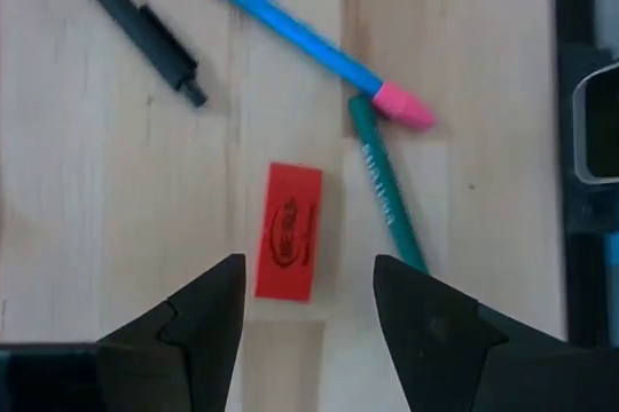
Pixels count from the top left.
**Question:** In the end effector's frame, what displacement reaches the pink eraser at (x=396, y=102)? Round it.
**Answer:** 0.03 m right, 0.05 m up and 0.05 m forward in the gripper frame.

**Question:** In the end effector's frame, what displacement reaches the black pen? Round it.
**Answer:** 0.05 m left, 0.06 m up and 0.05 m forward in the gripper frame.

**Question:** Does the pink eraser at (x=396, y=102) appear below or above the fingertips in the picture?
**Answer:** The pink eraser at (x=396, y=102) appears above the fingertips in the picture.

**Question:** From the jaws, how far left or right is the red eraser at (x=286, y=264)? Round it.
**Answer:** Close to 0.01 m left.

